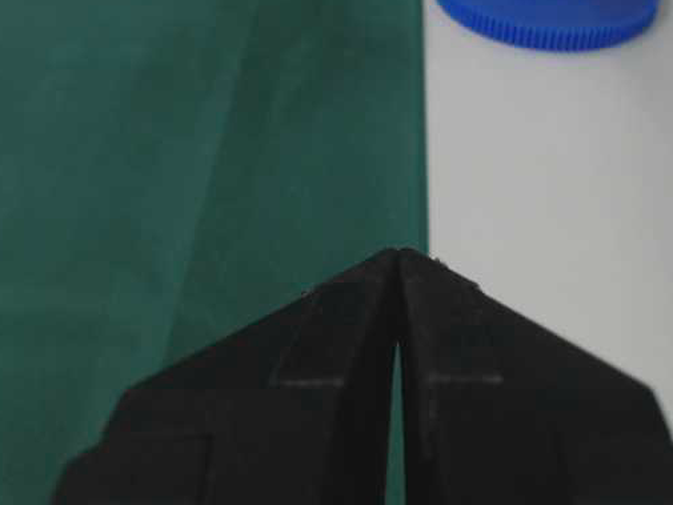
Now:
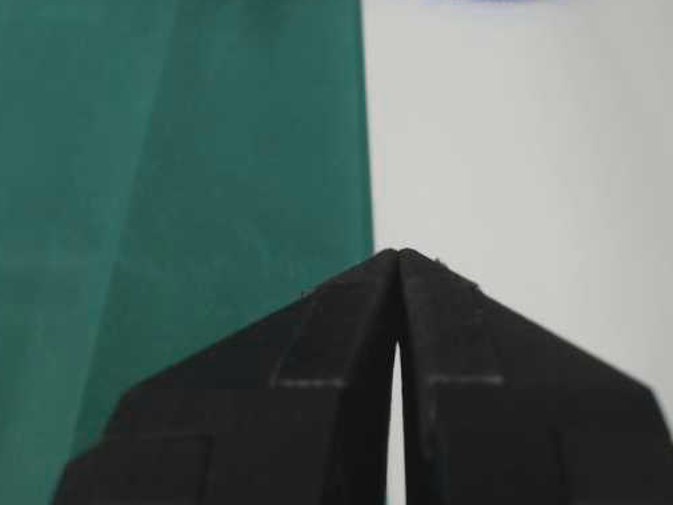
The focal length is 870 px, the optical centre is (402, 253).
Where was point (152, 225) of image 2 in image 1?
[213, 270]
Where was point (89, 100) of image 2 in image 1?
[157, 142]
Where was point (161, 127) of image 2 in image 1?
[226, 171]
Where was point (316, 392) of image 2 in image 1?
on the gripper
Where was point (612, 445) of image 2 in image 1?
on the gripper
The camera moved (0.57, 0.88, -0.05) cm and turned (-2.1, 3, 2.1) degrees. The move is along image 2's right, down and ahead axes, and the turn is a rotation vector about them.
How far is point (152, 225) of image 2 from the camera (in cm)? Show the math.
Same point in image 1: (213, 270)
Lens distortion: small
Corrected for the turn = (213, 270) rotated by (2.1, -3, -2.1) degrees = (165, 246)
Disparity in y = 246 - 225 = 21 px
Pixels from centre = 246 - 253 = -7 px
Depth = (focal length * move down - pixels from centre * move ahead) / disparity = (870 * 0.88 - (-7) * (-0.05)) / 21 = (765.6 - 0.35) / 21 = 765.25 / 21 = 36.4 cm
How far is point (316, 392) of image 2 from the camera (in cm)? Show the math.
Same point in image 1: it moves with the camera, so can't triangulate
Depth: about 8.3 cm
